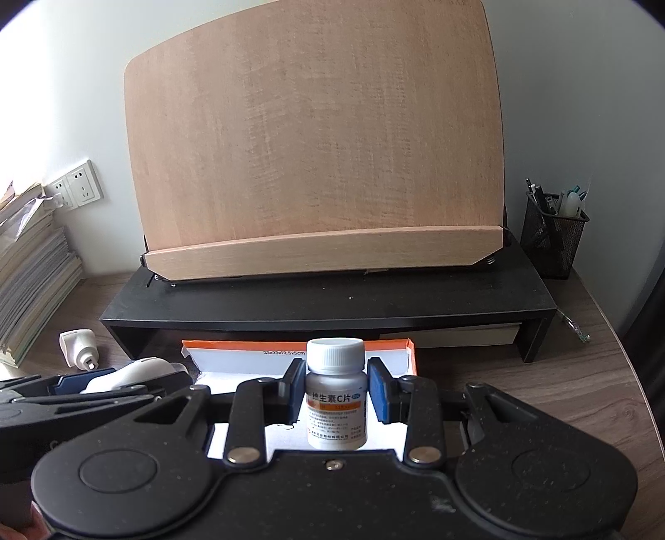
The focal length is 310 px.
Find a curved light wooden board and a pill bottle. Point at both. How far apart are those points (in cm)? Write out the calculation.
Curved light wooden board: at (400, 246), depth: about 26.8 cm
Pill bottle: at (336, 383), depth: about 12.5 cm
Gap in the image plane: about 9.7 cm
Depth gap = 26.8 - 12.5 = 14.3 cm
Distance = sqrt(gap in the image plane^2 + depth gap^2) = sqrt(9.7^2 + 14.3^2) = 17.3 cm
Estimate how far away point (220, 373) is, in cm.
31.0
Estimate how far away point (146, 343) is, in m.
0.365
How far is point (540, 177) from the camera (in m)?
0.344
